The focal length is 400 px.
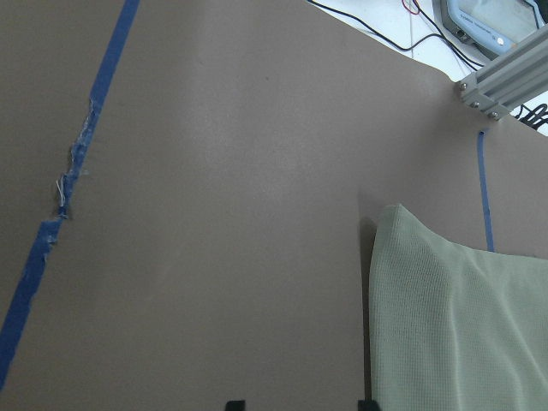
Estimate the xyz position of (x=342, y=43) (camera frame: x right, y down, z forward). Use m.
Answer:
(0.071, -0.171, 0.414)

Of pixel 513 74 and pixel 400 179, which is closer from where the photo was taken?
pixel 400 179

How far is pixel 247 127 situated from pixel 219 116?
0.025m

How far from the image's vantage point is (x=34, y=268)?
223 mm

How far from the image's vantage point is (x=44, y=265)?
22.6cm

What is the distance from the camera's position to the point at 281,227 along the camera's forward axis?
30.7cm

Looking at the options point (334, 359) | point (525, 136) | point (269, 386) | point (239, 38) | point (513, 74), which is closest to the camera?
point (269, 386)

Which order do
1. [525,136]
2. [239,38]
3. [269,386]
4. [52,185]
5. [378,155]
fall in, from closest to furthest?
[52,185], [269,386], [239,38], [378,155], [525,136]

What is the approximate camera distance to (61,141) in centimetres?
25.2

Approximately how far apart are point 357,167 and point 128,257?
216 millimetres

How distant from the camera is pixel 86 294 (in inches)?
9.09

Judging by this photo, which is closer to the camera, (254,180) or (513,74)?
(254,180)

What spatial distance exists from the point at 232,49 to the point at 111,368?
26.2 cm

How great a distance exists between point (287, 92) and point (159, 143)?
0.430ft

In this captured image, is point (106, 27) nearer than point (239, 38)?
Yes

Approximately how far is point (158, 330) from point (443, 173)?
0.326 m

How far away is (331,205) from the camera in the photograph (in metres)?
0.338

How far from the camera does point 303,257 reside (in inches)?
12.12

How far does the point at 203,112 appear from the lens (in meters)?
0.308

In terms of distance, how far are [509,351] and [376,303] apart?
16.3 centimetres

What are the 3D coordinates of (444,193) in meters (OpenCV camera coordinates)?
(0.177, -0.014, 0.413)

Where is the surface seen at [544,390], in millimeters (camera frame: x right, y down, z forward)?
(260, 177, 381)

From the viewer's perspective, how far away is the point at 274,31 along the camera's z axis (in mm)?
373
